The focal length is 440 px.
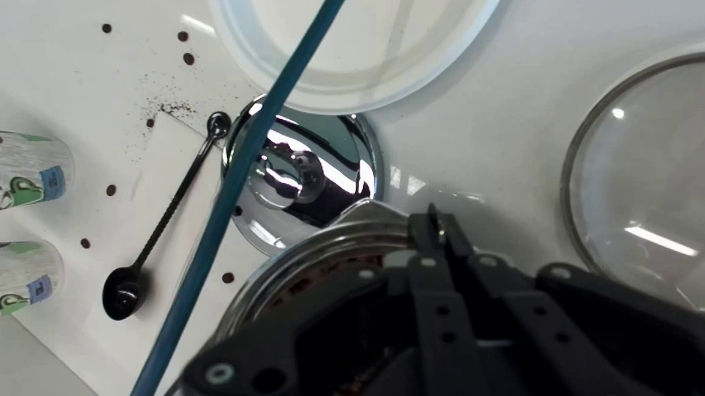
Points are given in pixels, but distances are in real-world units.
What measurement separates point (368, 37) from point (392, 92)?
0.05 metres

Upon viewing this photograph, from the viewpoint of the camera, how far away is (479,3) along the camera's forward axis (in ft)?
0.85

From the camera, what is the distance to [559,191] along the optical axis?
265mm

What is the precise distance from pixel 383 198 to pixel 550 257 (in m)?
0.11

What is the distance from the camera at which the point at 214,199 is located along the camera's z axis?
0.36m

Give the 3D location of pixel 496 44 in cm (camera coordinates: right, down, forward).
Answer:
(8.9, -9.5, 27.3)

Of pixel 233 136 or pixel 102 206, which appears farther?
pixel 102 206

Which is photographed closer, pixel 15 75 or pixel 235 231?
pixel 235 231

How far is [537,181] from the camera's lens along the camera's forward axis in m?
0.27

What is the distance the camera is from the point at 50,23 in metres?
0.43

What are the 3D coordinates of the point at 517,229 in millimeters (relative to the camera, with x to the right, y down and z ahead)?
(103, 19, 275)

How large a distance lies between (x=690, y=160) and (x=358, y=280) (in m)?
0.21

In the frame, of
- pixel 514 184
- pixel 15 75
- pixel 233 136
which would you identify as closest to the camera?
pixel 514 184

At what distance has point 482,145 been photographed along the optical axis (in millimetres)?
281

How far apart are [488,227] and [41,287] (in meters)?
0.42

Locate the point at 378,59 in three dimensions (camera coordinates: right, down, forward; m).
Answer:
(0.018, -0.095, 0.301)

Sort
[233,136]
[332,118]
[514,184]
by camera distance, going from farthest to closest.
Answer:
[233,136]
[332,118]
[514,184]

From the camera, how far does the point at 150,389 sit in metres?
0.17

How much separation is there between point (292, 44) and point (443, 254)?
9.16 inches

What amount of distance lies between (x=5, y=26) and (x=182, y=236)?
1.028 feet

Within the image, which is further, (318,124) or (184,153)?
(184,153)

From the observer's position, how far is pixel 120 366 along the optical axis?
42.3 cm

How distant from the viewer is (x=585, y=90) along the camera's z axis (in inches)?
10.05
